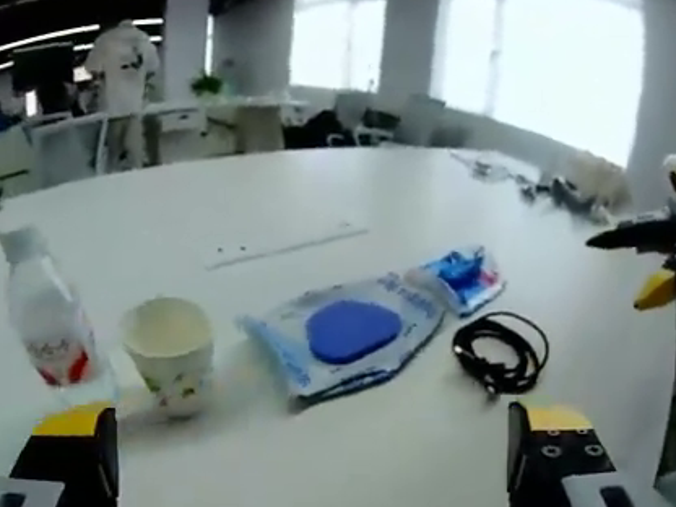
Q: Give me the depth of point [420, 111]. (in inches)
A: Measured from the camera, point [420, 111] is 84.0 in away.
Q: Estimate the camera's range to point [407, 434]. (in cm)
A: The range from the camera to point [407, 434] is 25.0 cm.
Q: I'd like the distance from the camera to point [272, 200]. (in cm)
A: From where the picture was taken, point [272, 200] is about 67.8 cm away.
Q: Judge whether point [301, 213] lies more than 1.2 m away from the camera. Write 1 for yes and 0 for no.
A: 0
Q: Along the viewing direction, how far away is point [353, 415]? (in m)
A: Along the camera's viewing axis, point [353, 415] is 0.264 m out.
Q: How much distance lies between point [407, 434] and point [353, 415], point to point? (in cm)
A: Taking depth into account, point [407, 434] and point [353, 415] are 4.8 cm apart.
